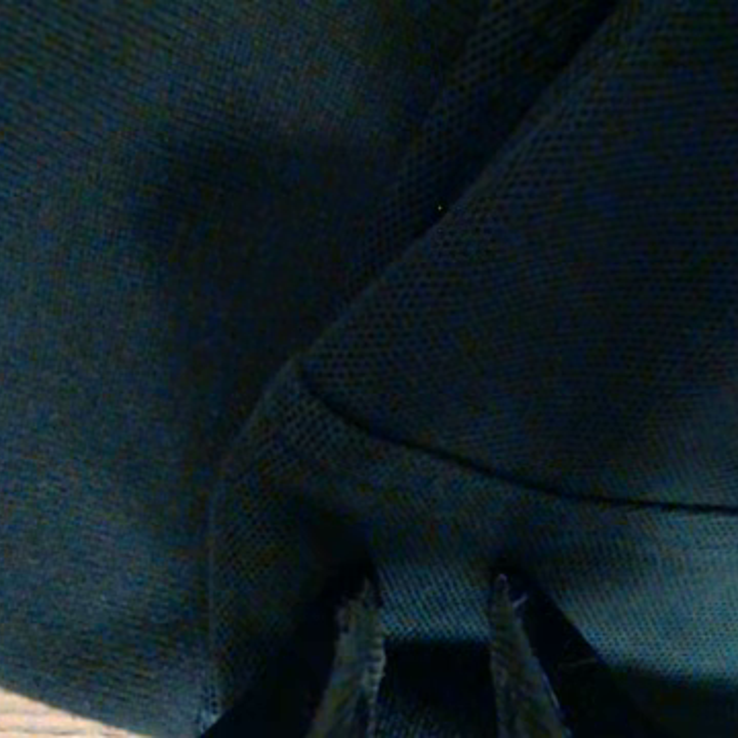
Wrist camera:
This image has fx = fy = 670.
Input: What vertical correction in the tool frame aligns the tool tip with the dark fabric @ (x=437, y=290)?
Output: Go 0.043 meters up.
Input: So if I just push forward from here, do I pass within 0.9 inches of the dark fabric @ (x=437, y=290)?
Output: no
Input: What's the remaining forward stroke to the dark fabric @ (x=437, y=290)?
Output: 0.012 meters along the approach axis.
